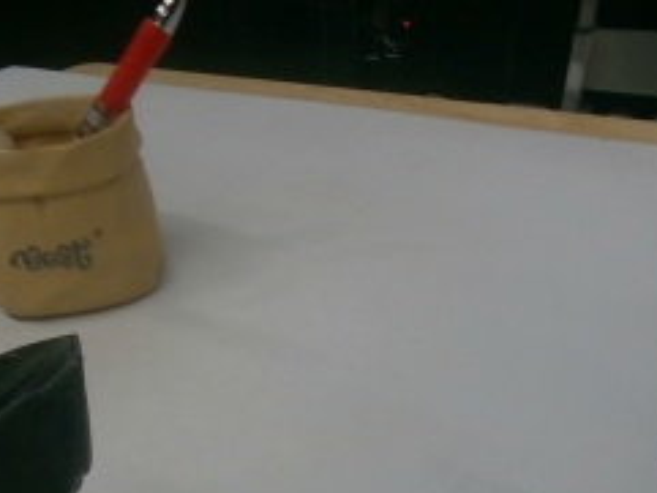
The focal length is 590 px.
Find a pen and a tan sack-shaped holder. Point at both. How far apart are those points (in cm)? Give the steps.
Pen: pixel (145, 47), depth: about 22.9 cm
Tan sack-shaped holder: pixel (58, 194), depth: about 23.0 cm
Gap across the image: about 6.6 cm
Depth gap = 23.0 - 22.9 = 0.1 cm
Straight-line distance = sqrt(gap across the image^2 + depth gap^2) = sqrt(6.6^2 + 0.1^2) = 6.6 cm
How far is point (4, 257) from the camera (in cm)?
24.3
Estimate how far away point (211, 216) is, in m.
0.329
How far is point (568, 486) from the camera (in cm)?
17.8
